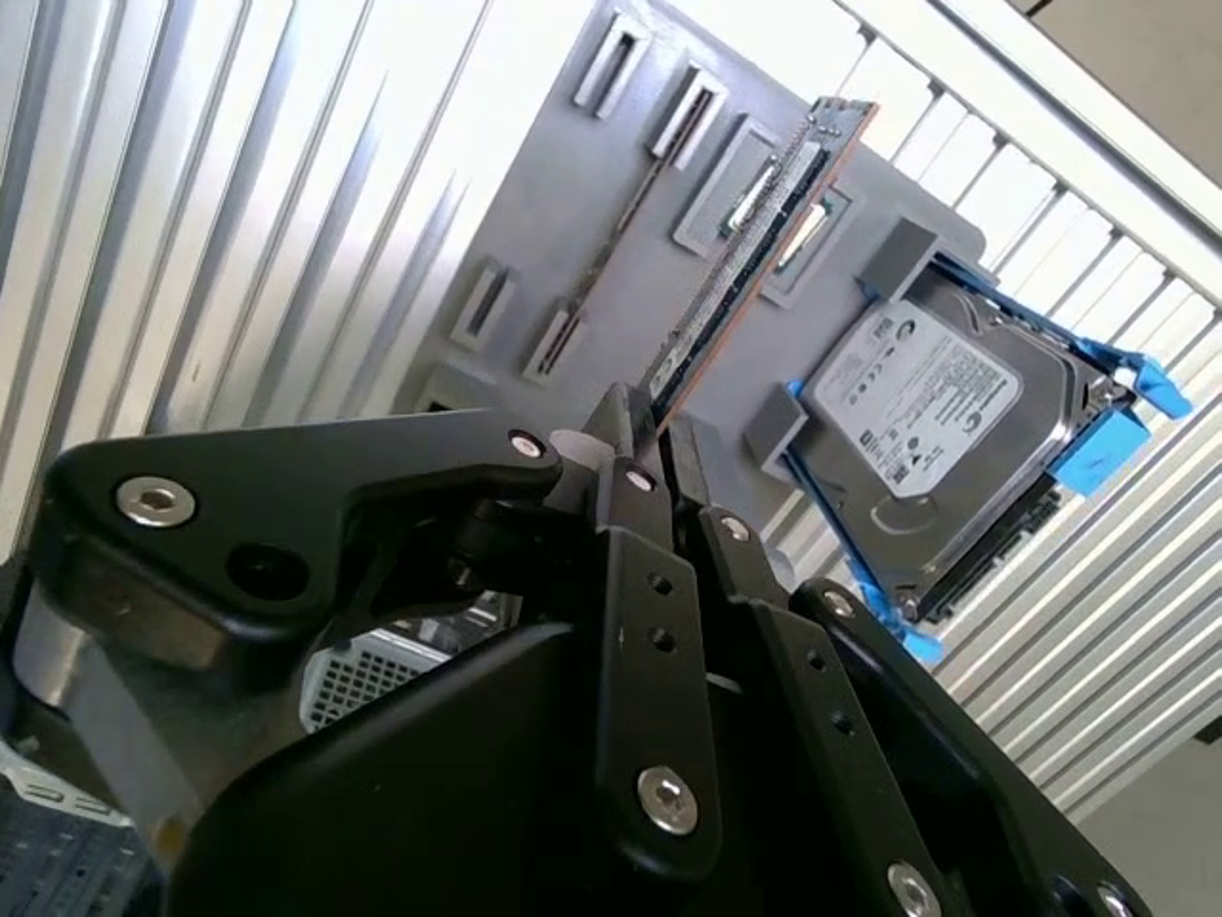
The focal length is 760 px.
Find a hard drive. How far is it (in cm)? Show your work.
Location: (944, 405)
Edge pixels: (854, 544), (1025, 324)
Size in pixels = √((1025 − 854)² + (544 − 324)²) = 279 px
Physical size ≈ 9.9 cm
Distance = focal length × physical size / size in pixels = 760 × 9.9 / 279 = 27.0 cm
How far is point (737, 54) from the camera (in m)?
0.305
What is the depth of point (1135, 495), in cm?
43.0
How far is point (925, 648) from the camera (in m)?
0.253
